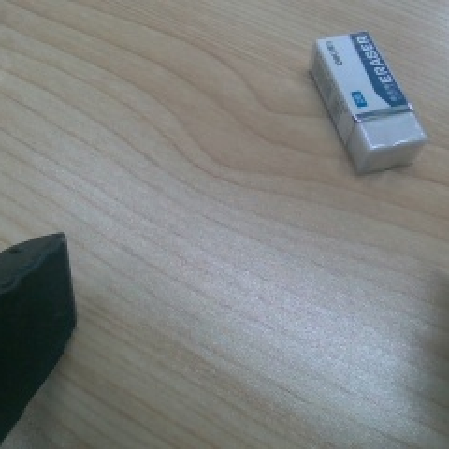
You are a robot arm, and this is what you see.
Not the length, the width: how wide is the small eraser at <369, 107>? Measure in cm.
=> About 2.0 centimeters.
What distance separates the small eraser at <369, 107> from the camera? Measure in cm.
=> About 11.1 centimeters.
